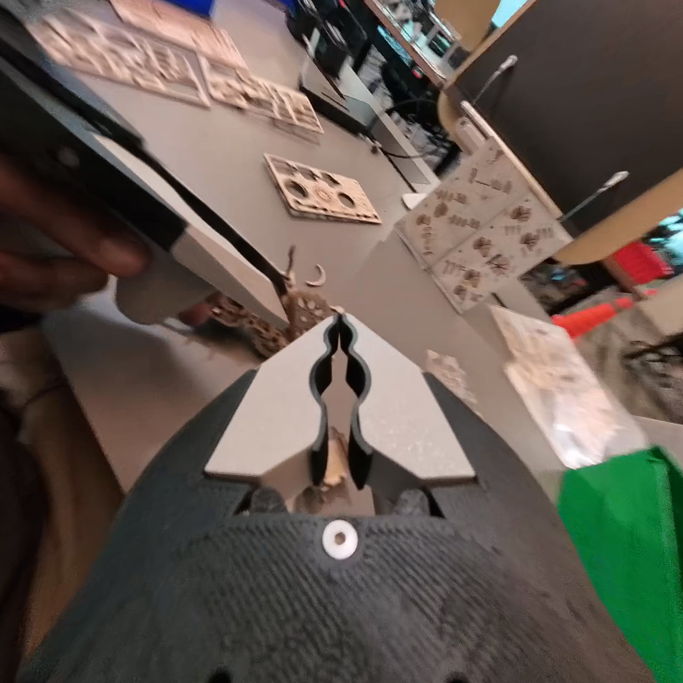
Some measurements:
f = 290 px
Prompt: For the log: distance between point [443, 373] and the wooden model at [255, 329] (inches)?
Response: 8.9

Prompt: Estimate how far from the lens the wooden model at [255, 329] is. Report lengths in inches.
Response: 8.8

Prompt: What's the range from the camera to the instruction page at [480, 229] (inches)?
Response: 16.3

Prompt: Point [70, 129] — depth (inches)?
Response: 3.5

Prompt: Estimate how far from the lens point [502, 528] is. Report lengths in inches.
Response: 2.2

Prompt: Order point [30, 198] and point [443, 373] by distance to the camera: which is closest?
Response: point [30, 198]

